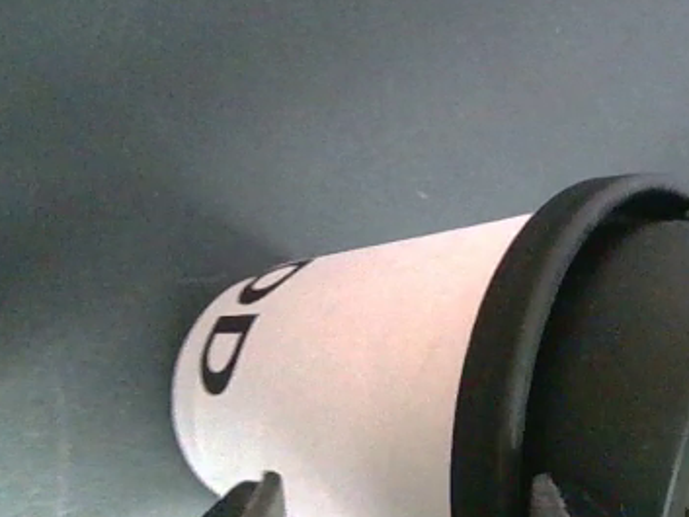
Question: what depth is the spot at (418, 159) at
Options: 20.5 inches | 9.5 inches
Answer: 9.5 inches

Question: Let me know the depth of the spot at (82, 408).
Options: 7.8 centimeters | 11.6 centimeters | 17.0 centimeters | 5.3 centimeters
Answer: 17.0 centimeters

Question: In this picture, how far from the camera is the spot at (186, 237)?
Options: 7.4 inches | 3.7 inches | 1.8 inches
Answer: 7.4 inches

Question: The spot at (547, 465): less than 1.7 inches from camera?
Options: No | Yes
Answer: No

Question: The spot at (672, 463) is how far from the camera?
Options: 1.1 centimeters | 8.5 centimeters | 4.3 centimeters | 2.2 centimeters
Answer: 8.5 centimeters

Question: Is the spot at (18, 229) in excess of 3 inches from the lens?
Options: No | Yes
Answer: Yes

